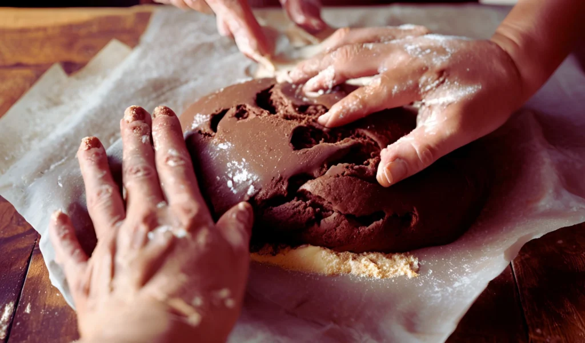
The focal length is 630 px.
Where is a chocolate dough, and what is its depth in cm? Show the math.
Pixel: (323, 172)
Edge pixels: (185, 130), (473, 216)
Size in pixels = sqrt((473 - 185)^2 + (216 - 130)^2) = 301 px
True size ≈ 22.0 cm
Depth = focal length * true size / size in pixels = 630 * 22.0 / 301 = 46.0 cm
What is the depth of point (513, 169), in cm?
53.1
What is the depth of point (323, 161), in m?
0.456
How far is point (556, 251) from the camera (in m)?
0.472
